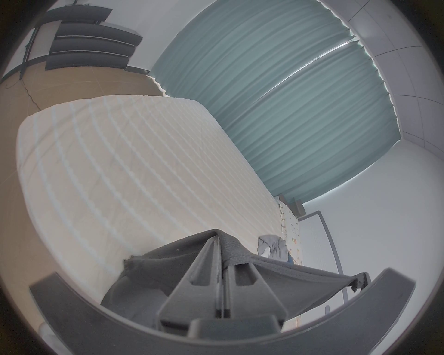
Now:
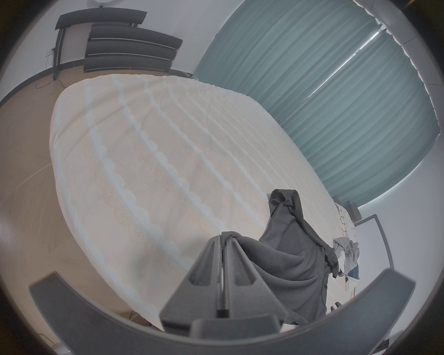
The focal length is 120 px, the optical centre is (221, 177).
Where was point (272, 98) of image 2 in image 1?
[221, 100]
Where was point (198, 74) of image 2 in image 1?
[155, 71]
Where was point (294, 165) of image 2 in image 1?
[219, 168]
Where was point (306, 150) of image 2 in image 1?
[250, 152]
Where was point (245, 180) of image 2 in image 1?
[136, 189]
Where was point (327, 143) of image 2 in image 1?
[271, 145]
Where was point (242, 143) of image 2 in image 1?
[147, 156]
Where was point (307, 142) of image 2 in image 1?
[252, 143]
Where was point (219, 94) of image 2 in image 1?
[146, 106]
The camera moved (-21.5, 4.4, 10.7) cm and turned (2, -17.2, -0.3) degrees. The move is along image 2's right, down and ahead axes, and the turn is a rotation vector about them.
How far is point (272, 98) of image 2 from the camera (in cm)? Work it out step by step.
Match in image 1: (221, 100)
Lens distortion: too large to triangulate
Depth ~ 128.7 cm
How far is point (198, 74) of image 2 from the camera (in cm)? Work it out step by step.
Match in image 1: (155, 71)
Lens distortion: too large to triangulate
Depth ~ 163.5 cm
